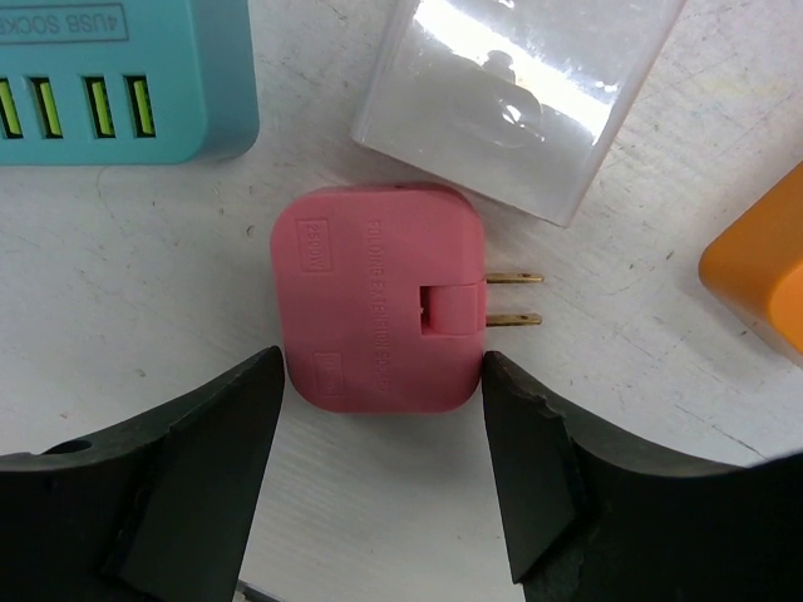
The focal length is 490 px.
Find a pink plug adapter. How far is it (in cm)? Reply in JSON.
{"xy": [377, 307], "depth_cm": 13.3}
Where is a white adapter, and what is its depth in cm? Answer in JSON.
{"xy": [515, 100], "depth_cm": 10.1}
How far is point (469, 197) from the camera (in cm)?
13.7
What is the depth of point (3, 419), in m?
0.178
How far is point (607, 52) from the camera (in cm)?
9.7
